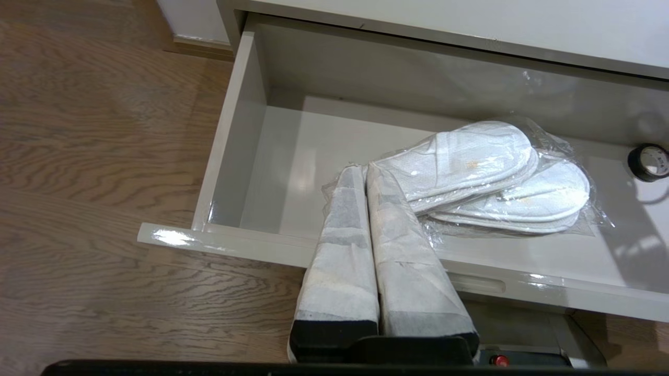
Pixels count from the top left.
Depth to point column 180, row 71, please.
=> Approx. 104.1 cm
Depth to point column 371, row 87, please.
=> Approx. 53.9 cm
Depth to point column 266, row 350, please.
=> Approx. 84.7 cm
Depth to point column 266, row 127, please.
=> Approx. 57.9 cm
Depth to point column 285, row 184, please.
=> Approx. 55.5 cm
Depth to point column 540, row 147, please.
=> Approx. 52.4 cm
